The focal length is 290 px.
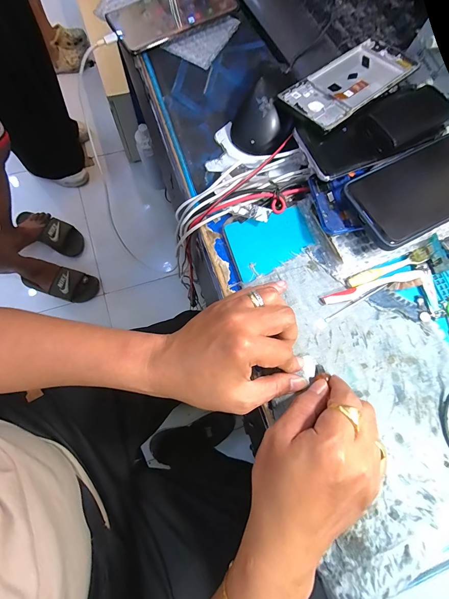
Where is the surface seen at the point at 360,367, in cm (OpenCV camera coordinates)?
(13.4, 6.7, 28.6)

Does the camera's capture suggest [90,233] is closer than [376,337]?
No

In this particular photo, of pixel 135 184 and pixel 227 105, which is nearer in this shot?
pixel 227 105

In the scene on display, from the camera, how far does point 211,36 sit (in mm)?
382

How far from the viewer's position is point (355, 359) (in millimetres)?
287

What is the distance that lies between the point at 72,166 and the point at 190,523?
1.448 metres

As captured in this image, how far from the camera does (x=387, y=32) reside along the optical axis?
1.207ft

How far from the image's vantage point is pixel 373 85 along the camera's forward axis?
0.327m

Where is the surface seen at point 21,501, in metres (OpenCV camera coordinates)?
(-0.190, 0.189, 0.271)

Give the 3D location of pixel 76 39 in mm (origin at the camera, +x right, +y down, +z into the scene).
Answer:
(-725, -1279, 1421)

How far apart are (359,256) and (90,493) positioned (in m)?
0.432

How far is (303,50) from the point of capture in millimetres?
369

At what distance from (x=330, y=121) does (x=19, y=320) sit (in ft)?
1.216

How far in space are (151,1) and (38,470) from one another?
590 millimetres

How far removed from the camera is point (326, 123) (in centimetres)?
30.3

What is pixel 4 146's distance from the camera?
28.04 inches

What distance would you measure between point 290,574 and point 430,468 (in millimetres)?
161

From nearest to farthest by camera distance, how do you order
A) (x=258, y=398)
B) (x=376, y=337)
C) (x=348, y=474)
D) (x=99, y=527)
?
(x=348, y=474), (x=258, y=398), (x=376, y=337), (x=99, y=527)

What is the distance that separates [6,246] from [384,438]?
3.624ft

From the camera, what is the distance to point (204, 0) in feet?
1.267

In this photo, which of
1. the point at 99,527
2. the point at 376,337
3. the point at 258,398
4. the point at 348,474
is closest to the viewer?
the point at 348,474

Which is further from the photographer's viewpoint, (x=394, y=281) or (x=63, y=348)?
(x=394, y=281)

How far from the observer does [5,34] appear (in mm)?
822
